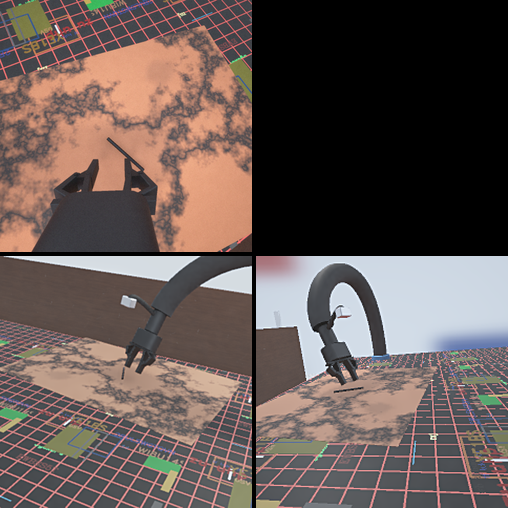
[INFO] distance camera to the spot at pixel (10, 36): 23.0 centimetres
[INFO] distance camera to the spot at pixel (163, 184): 18.5 centimetres
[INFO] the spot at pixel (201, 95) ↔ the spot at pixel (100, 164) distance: 24.3 centimetres
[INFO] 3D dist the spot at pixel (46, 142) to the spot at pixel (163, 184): 21.9 centimetres
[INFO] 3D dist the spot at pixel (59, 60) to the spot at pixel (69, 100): 9.5 centimetres
